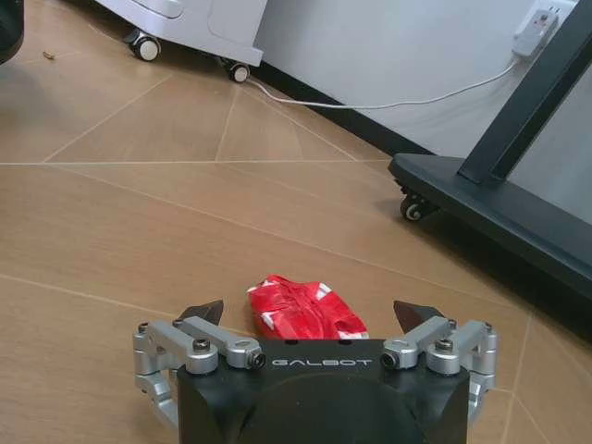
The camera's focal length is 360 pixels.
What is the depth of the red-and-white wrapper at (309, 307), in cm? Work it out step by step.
Real size ≈ 6.6 cm
Edges: (251, 307), (349, 307)
Size in pixels = 349 − 251 = 98 px
Depth = focal length × real size ÷ size in pixels = 360 × 6.6 ÷ 98 = 24.2 cm
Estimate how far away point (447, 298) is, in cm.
39.7
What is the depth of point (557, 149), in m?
0.76
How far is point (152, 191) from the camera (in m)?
0.34
